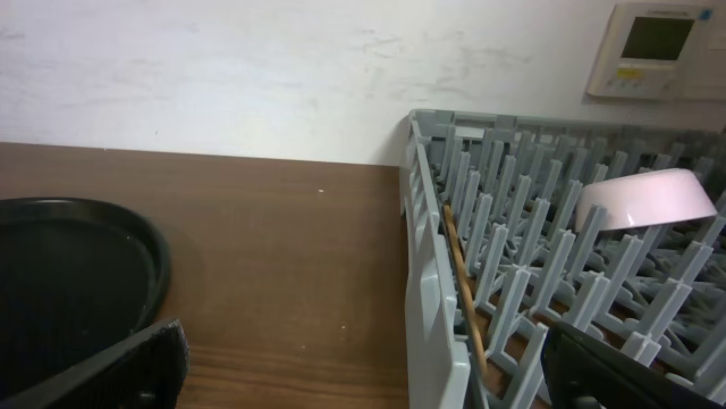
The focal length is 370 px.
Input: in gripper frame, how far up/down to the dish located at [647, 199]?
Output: 6.4 centimeters down.
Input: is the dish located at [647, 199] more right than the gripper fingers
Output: Yep.
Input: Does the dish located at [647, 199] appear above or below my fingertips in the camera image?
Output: Above.
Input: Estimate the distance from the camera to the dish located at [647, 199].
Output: 33.4 centimeters.
